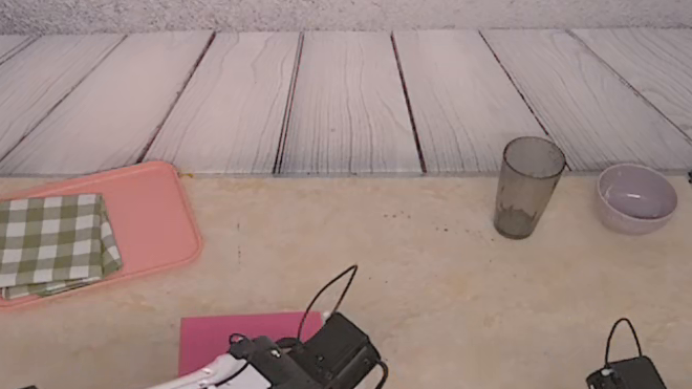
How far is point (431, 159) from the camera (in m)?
1.263
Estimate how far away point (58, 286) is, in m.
1.098
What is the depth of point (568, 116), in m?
1.194
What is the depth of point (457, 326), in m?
1.059
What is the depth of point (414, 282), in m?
1.117
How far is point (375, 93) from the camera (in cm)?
116.7
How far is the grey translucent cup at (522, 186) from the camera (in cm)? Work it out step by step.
Physical span ~ 14.8 cm
Endpoints: (501, 234), (542, 137)
Span in the image = sqrt((542 - 501)**2 + (234 - 137)**2) = 105 px
Focal length ~ 790 px
Depth = focal length * physical span / span in the image = 790 * 14.8 / 105 = 111.4 cm
